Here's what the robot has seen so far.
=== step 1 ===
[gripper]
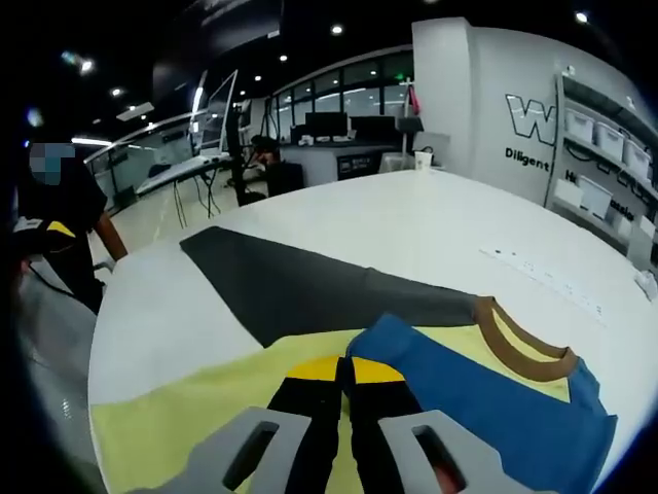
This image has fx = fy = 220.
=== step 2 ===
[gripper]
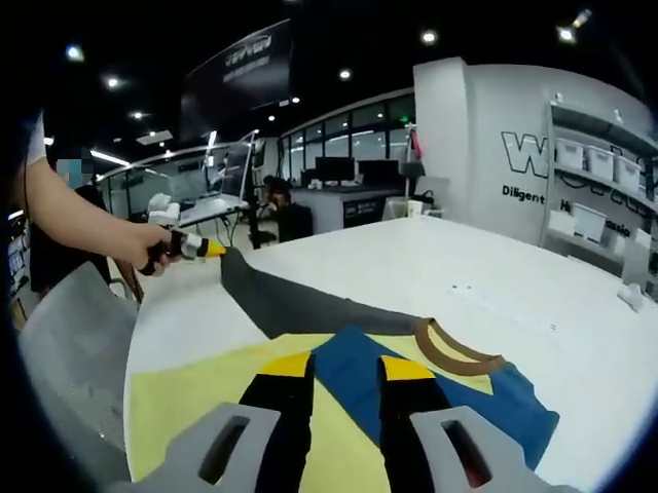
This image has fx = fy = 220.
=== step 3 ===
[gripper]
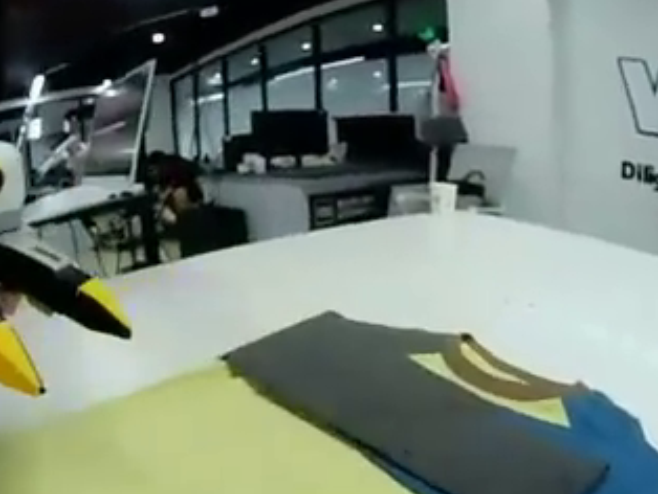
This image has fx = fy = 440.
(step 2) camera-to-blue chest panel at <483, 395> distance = 0.5 feet
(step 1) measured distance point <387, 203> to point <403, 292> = 0.9 feet
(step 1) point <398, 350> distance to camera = 0.5 feet
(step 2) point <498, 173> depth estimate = 6.0 feet
